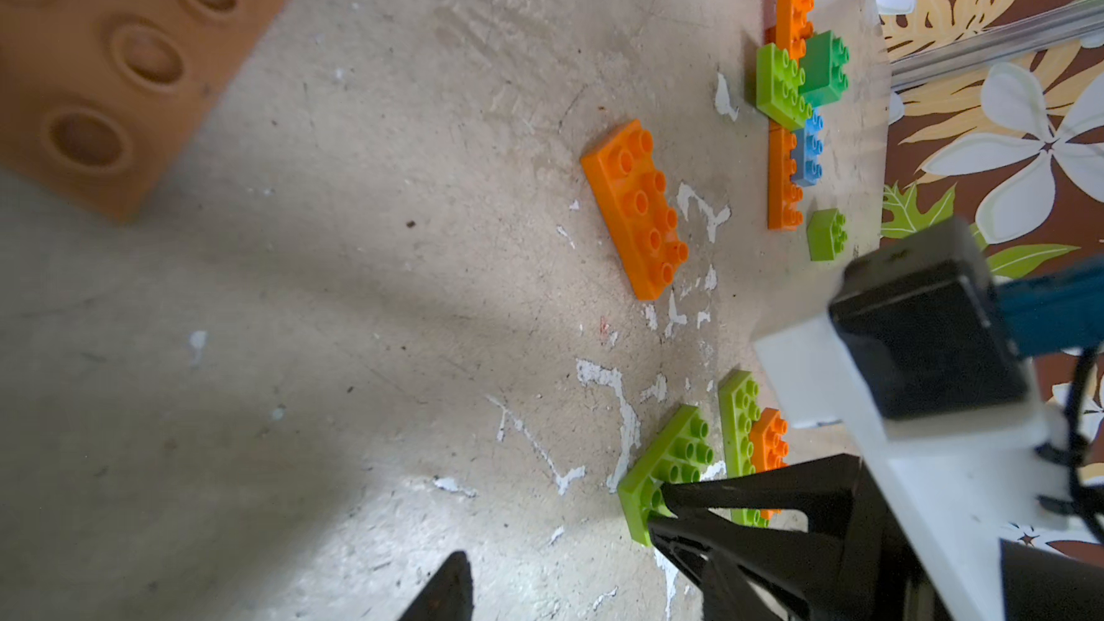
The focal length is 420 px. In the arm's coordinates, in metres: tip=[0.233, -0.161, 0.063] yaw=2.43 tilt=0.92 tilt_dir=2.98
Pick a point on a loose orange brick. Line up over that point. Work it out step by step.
Loose orange brick: pixel (636, 209)
Going straight down, the gripper lands at: (465, 508)
Gap right in the picture ≈ 0.067 m
Gap up in the picture ≈ 0.096 m
Picture right, in the arm's axes = (cos(yaw), sin(yaw)) = (cos(2.43), sin(2.43)) = (-0.757, 0.653)
Picture up, in the arm's axes = (-sin(yaw), cos(yaw)) = (-0.653, -0.757)
Move = gap right × picture right + gap up × picture up = 0.067 × (-0.757, 0.653) + 0.096 × (-0.653, -0.757) = (-0.113, -0.029) m
New position = tip + move = (0.233, -0.161) + (-0.113, -0.029) = (0.120, -0.190) m
Length of the move = √((-0.113)² + (-0.029)²) = 0.117 m
Lined up to begin with (within 0.02 m)? 0.117 ≥ 0.02, so no
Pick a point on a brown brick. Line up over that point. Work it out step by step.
Brown brick: pixel (97, 84)
Going straight down, the gripper lands at: (465, 508)
Gap right in the picture ≈ -0.071 m
Gap up in the picture ≈ 0.090 m
Picture right, in the arm's axes = (cos(yaw), sin(yaw)) = (cos(2.43), sin(2.43)) = (-0.757, 0.653)
Picture up, in the arm's axes = (-sin(yaw), cos(yaw)) = (-0.653, -0.757)
Move = gap right × picture right + gap up × picture up = -0.071 × (-0.757, 0.653) + 0.090 × (-0.653, -0.757) = (-0.005, -0.114) m
New position = tip + move = (0.233, -0.161) + (-0.005, -0.114) = (0.228, -0.275) m
Length of the move = √((-0.005)² + (-0.114)²) = 0.114 m
Lined up to begin with (within 0.02 m)? 0.114 ≥ 0.02, so no
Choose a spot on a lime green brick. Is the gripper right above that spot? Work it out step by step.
Lime green brick: pixel (672, 464)
Going straight down, the gripper lands at: (465, 508)
Gap right in the picture ≈ 0.101 m
Gap up in the picture ≈ -0.009 m (measured in the arm's xy plane; from this camera angle, the point appears above the landing spot)
Picture right, in the arm's axes = (cos(yaw), sin(yaw)) = (cos(2.43), sin(2.43)) = (-0.757, 0.653)
Picture up, in the arm's axes = (-sin(yaw), cos(yaw)) = (-0.653, -0.757)
Move = gap right × picture right + gap up × picture up = 0.101 × (-0.757, 0.653) + (-0.009) × (-0.653, -0.757) = (-0.071, 0.073) m
New position = tip + move = (0.233, -0.161) + (-0.071, 0.073) = (0.162, -0.088) m
Length of the move = √((-0.071)² + 0.073²) = 0.102 m
Lined up (within 0.02 m)? 0.102 ≥ 0.02, so no
